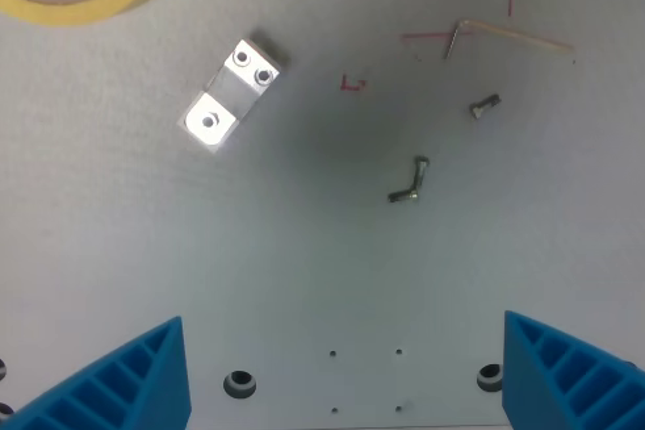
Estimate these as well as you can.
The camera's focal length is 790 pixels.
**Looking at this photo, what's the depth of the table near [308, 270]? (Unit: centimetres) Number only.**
32.2

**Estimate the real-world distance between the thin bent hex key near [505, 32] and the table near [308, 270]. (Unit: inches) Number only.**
4.6

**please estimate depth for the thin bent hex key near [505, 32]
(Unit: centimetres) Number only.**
28.4

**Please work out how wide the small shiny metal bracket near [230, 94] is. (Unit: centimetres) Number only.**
1.7

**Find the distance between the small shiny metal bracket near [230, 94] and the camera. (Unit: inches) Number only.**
11.2

